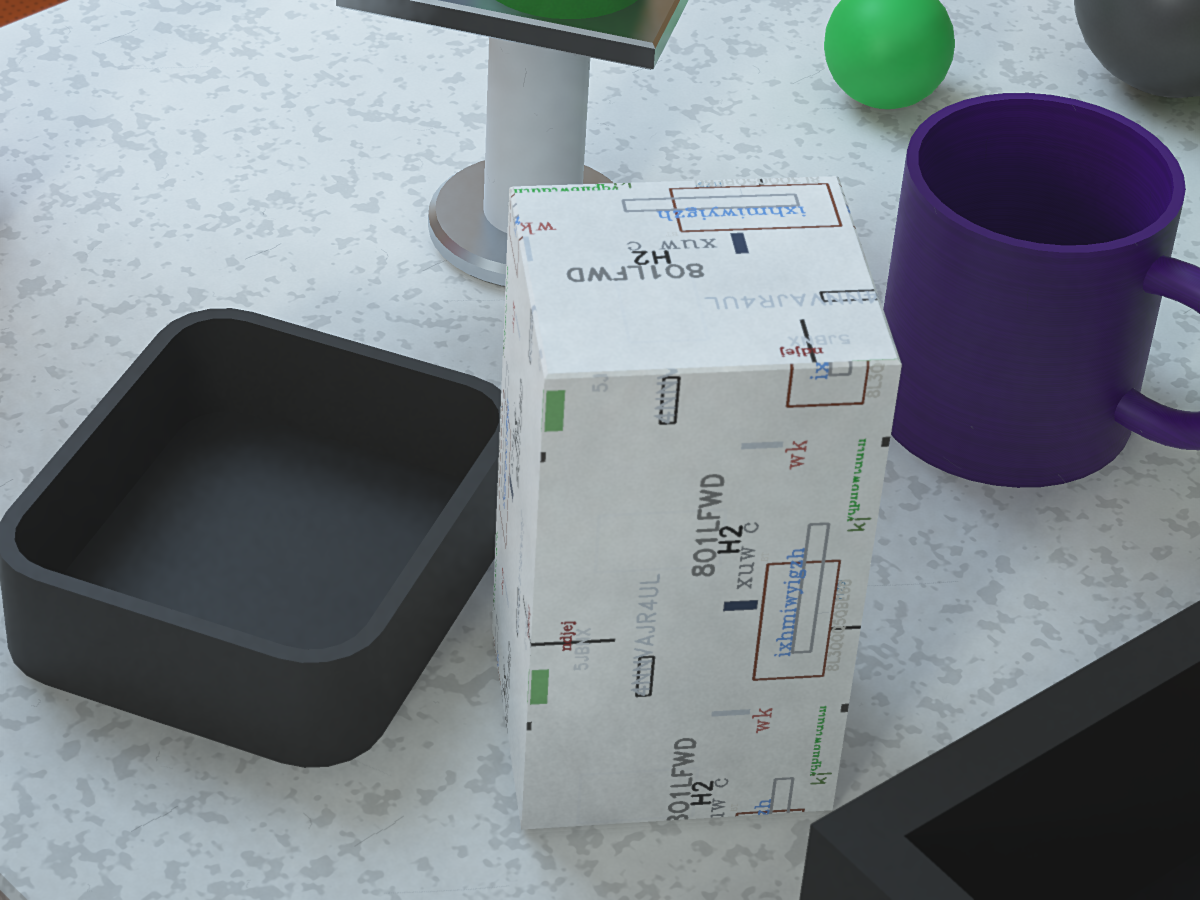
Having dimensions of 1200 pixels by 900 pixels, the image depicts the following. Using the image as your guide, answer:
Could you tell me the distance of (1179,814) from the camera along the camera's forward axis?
62.6 centimetres

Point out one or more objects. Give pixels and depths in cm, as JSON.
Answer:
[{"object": "tray", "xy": [256, 536], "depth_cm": 70.9}, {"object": "ball", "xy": [889, 50], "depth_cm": 84.9}]

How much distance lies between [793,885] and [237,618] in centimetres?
15.1

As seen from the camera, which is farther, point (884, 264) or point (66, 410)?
point (884, 264)

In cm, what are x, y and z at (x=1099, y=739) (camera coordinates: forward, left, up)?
(57.9, -10.2, -5.9)

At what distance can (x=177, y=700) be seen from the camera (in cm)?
65.5

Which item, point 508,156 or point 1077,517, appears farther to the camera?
point 508,156

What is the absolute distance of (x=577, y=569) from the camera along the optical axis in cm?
59.2

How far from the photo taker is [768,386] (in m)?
0.566

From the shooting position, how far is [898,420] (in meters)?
0.751

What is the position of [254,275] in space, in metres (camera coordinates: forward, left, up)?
(0.796, 0.097, 0.049)

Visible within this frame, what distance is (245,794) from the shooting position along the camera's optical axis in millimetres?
647

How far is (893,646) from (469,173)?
8.39 inches

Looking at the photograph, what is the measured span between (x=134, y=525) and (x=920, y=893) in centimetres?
25.6

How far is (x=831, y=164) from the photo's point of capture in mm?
853

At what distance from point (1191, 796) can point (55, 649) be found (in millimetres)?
261

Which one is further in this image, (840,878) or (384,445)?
(384,445)

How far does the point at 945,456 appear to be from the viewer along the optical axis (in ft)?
2.439
